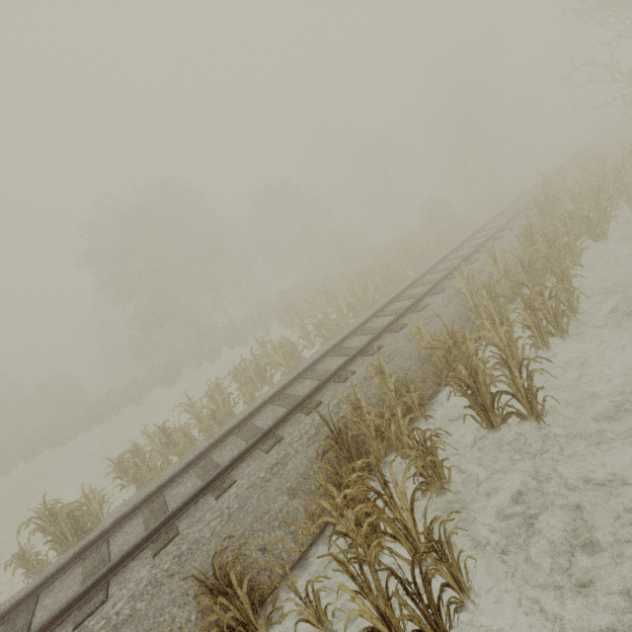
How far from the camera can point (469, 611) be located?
3439 mm

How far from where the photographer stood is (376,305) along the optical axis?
13586 millimetres

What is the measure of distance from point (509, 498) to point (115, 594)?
6187mm

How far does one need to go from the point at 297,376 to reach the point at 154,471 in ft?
16.3

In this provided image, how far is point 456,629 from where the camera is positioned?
347 cm

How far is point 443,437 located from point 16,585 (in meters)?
12.7

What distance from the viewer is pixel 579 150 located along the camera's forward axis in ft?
81.3

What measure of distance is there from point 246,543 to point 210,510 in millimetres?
1240

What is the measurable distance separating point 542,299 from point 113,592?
30.4 ft

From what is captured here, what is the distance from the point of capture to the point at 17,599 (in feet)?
18.9

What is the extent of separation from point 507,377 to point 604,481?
5.33 feet

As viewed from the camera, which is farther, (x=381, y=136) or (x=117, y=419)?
(x=381, y=136)

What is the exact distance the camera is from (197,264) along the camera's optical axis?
25.4 m

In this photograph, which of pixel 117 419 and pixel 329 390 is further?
pixel 117 419

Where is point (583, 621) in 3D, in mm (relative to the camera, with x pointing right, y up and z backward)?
(2590, -2964, -3064)

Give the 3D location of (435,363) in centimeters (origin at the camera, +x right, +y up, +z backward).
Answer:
(271, -108, -713)

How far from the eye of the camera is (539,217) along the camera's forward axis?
35.8ft

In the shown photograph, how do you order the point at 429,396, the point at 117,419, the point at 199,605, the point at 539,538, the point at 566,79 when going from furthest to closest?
the point at 566,79 > the point at 117,419 > the point at 429,396 > the point at 199,605 > the point at 539,538

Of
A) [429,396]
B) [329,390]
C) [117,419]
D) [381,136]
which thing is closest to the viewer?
[429,396]

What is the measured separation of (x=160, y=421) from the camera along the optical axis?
17.1 metres

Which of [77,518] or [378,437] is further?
[77,518]

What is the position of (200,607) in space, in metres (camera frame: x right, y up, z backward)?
(-1.44, -3.66, -3.96)

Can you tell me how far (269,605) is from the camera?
440cm
